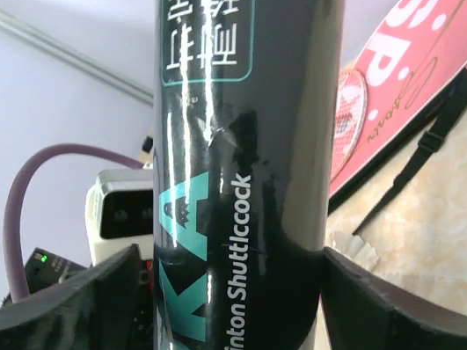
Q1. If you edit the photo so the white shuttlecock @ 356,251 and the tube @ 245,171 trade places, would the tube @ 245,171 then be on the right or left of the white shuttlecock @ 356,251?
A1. right

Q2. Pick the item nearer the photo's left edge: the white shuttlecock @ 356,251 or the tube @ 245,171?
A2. the tube

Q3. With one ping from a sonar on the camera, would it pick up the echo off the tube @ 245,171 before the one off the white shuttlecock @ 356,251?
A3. yes

